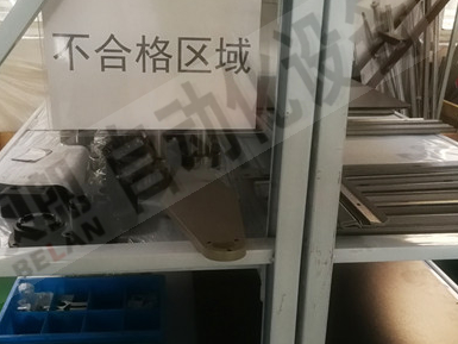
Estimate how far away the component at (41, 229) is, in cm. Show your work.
Edge pixels: (12, 230), (65, 228)
Actual size ≈ 8.9 cm
Size in the image = √((65 - 12)² + (230 - 228)²) = 53 px
Focal length ≈ 560 px
Depth = focal length × actual size / size in the image = 560 × 8.9 / 53 = 94.0 cm
